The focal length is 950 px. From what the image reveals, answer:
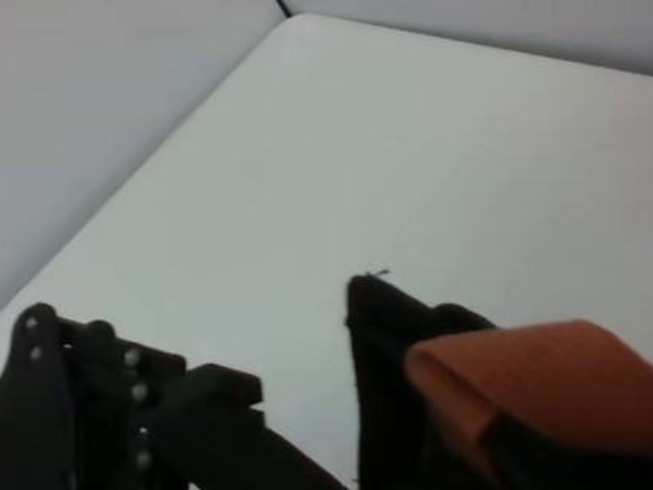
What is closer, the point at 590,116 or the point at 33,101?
the point at 590,116

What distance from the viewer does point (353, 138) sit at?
2.082 ft

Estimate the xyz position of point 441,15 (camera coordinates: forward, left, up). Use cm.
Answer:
(64.6, -7.6, 15.1)

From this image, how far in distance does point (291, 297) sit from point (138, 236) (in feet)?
0.59

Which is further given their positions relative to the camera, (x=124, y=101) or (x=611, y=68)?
(x=124, y=101)

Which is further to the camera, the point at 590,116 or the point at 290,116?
the point at 290,116

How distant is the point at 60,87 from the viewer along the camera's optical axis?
0.71 metres

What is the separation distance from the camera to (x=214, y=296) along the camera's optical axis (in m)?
0.60

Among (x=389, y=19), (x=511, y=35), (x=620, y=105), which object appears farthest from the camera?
(x=389, y=19)

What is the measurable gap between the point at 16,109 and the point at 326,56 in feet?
0.76

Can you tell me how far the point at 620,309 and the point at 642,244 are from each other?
0.04 metres

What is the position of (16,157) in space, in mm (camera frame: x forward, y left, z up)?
(704, 229, 65)

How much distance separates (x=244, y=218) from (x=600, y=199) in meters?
0.24

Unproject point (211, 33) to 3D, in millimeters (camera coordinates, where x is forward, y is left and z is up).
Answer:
(769, 92, 168)

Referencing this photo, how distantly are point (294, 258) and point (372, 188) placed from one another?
6.4 cm

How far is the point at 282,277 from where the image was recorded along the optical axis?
0.58m

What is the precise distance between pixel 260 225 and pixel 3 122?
215 millimetres

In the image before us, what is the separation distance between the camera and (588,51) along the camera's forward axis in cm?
57.0

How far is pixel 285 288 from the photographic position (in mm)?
571

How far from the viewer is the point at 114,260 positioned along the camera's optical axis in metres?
0.69

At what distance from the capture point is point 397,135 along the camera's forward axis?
24.08 inches

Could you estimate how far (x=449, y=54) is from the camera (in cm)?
64.0

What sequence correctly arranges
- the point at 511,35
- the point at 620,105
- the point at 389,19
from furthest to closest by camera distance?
the point at 389,19, the point at 511,35, the point at 620,105
